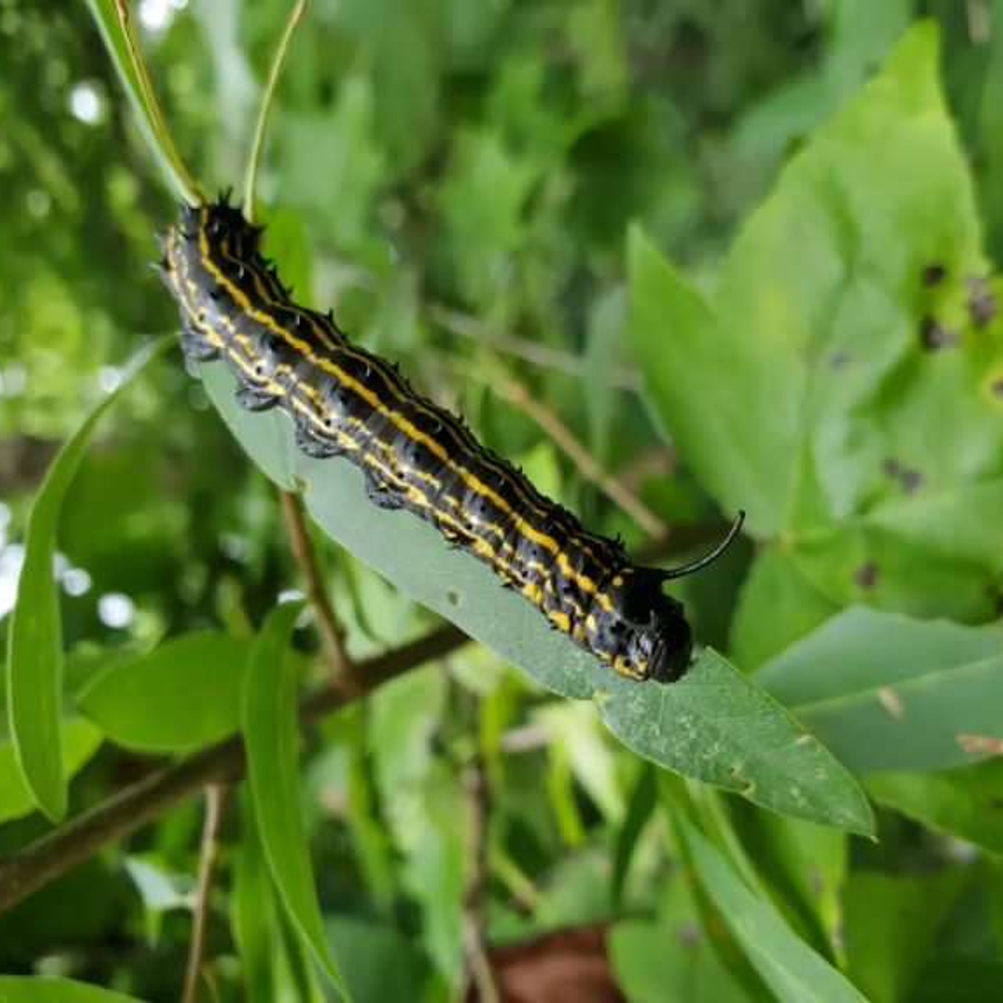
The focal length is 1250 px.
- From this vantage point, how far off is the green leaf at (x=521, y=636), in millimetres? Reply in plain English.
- The z-distance from the camera to the green leaf at (x=521, y=636) is 86 mm.
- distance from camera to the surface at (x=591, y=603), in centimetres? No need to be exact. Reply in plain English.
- In this image, the depth of the surface at (x=591, y=603) is roughly 9 cm.
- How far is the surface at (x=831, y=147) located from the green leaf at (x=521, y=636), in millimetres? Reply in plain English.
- The direct distance between the surface at (x=831, y=147) and the green leaf at (x=521, y=636) works out to 51 mm.
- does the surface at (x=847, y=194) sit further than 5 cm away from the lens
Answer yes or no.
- yes
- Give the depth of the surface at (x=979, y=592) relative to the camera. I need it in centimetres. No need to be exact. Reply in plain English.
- From the viewpoint of this photo, the surface at (x=979, y=592) is 10 cm away.
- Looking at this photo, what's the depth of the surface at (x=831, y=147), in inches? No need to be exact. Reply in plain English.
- Seen from the camera, the surface at (x=831, y=147) lies at a depth of 4 in.
